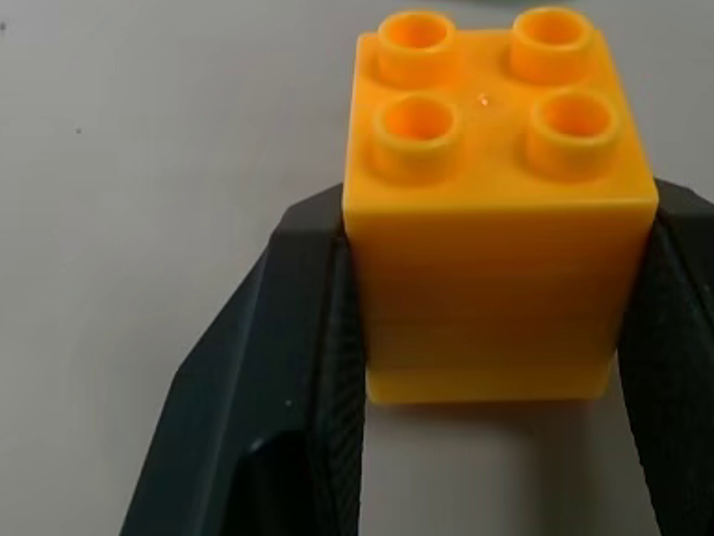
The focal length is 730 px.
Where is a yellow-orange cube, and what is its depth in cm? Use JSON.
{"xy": [497, 204], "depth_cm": 7.5}
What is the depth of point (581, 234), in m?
0.076
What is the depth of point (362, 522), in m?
0.080
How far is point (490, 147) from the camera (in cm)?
8.1
